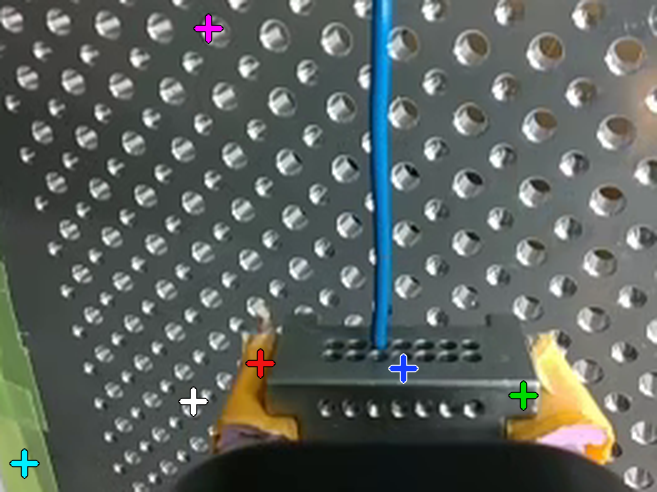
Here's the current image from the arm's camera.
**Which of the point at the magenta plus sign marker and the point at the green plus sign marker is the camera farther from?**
The farther one is the point at the magenta plus sign marker.

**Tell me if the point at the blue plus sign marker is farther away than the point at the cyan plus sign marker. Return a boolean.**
false

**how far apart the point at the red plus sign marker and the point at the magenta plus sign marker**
5.3in or so.

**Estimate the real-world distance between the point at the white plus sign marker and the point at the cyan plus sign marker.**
Roughly 5.5in.

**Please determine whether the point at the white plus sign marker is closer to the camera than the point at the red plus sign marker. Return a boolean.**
false

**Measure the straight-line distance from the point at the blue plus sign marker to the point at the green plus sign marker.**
Best guess: 0.8in.

